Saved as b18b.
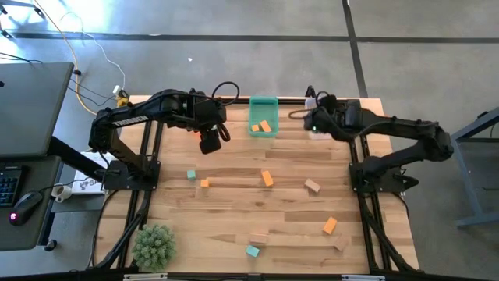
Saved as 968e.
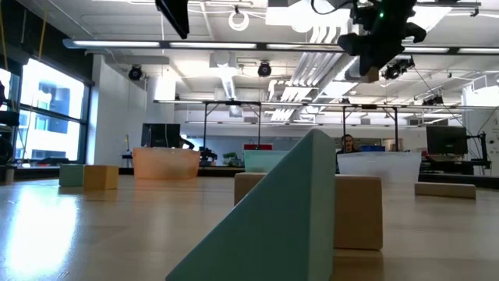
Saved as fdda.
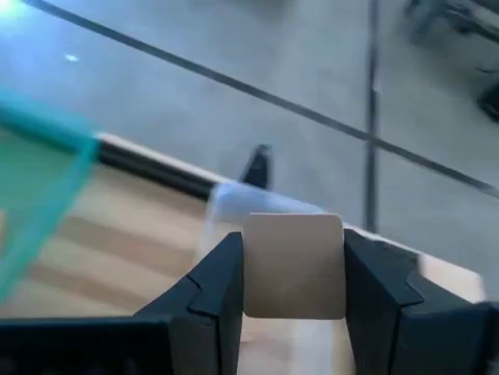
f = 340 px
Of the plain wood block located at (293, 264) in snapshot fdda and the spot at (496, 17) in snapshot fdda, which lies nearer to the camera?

The plain wood block located at (293, 264) in snapshot fdda

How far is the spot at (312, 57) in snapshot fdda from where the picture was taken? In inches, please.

About 97.2 in

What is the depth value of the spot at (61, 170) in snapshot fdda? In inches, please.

About 14.6 in

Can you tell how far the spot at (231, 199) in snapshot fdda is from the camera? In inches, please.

About 14.4 in

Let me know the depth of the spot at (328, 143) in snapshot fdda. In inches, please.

About 78.6 in

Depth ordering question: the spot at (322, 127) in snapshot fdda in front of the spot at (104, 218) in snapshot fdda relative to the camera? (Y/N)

N

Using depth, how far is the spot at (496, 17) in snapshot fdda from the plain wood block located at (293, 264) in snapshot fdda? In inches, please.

About 175.0 in

